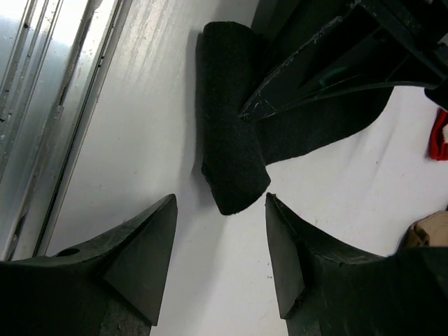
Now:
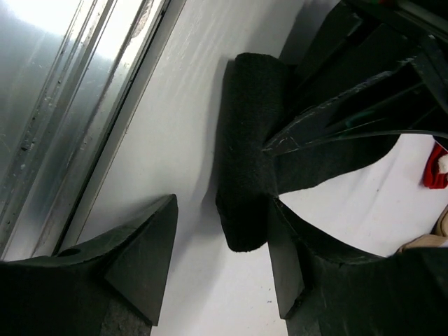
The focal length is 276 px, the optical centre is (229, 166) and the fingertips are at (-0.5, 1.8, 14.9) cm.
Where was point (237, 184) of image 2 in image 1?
[217, 149]
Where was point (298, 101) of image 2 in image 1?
[265, 61]
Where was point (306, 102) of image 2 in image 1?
[272, 62]
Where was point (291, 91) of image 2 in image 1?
[259, 53]
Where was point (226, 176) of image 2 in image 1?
[206, 143]
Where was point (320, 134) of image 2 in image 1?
[295, 95]
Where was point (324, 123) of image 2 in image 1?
[296, 83]
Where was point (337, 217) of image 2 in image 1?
[334, 190]
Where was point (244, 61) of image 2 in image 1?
[210, 30]
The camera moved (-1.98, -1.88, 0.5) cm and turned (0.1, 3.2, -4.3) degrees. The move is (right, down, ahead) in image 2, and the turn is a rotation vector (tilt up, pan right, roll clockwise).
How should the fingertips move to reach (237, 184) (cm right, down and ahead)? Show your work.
In image 1: (217, 149)
Lens distortion: small
Corrected for the turn = (217, 149) rotated by (-0.1, -3.2, 4.3) degrees = (203, 148)
Shift in y = 148 - 184 = -36 px
Pixels from centre = 148 - 166 = -18 px
Depth = (focal length * move down - pixels from centre * move ahead) / shift = (276 * (-1.88) - (-18) * 0.5) / (-36) = (-518.88 - (-9)) / (-36) = -509.88 / (-36) = 14.2 cm
Right of the camera = (x - centre x) * depth / focal length = (237 - 229) * 14.2 / 276 = 0.4 cm
Down from the camera = (y - centre y) * depth / focal length = (184 - 166) * 14.2 / 276 = 0.9 cm
Offset = (right, down, depth) - fingertips = (0.4, 0.9, 14.2) - (-0.5, 1.8, 14.9) = (0.9, -0.9, -0.7) cm
Between the fingers? maybe
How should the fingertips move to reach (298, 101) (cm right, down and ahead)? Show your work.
In image 1: (265, 61)
Lens distortion: small
Corrected for the turn = (265, 61) rotated by (-0.1, -3.2, 4.3) degrees = (257, 65)
Shift in x = 257 - 298 = -41 px
Pixels from centre = 257 - 229 = 28 px
Depth = (focal length * move right - pixels from centre * move ahead) / shift = (276 * (-1.98) - 28 * 0.5) / (-41) = (-546.48 - 14) / (-41) = -560.48 / (-41) = 13.7 cm
Right of the camera = (x - centre x) * depth / focal length = (298 - 229) * 13.7 / 276 = 3.4 cm
Down from the camera = (y - centre y) * depth / focal length = (101 - 166) * 13.7 / 276 = -3.2 cm
Offset = (right, down, depth) - fingertips = (3.4, -3.2, 13.7) - (-0.5, 1.8, 14.9) = (3.9, -5.0, -1.2) cm
Between the fingers? no
